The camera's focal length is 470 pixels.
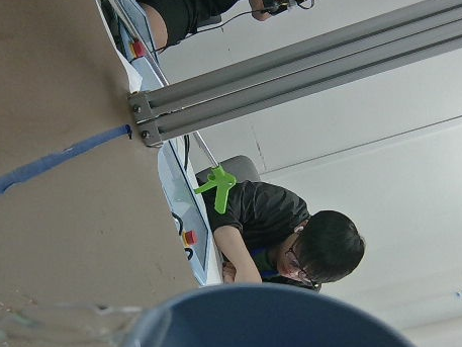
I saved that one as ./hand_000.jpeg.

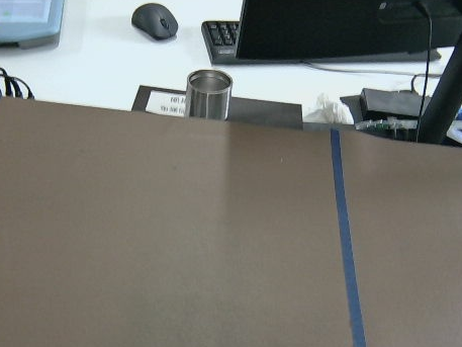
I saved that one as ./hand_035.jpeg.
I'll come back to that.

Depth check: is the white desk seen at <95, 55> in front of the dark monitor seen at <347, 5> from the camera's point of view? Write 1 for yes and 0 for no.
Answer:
0
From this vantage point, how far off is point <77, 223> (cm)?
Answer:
Its depth is about 42.6 centimetres.
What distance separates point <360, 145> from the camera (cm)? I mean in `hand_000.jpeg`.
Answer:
Around 253.5 centimetres.
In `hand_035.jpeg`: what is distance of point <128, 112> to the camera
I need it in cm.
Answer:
About 54.8 centimetres.
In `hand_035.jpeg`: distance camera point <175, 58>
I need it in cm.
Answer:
Close to 83.7 centimetres.
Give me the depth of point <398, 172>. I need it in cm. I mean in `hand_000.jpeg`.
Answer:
Maybe 255.1 centimetres.
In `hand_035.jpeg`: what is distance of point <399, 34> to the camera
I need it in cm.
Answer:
Its depth is about 63.4 centimetres.
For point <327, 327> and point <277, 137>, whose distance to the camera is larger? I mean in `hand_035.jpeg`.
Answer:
Point <277, 137> is further.
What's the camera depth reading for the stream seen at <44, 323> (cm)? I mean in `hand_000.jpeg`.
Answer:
27.8 centimetres from the camera.
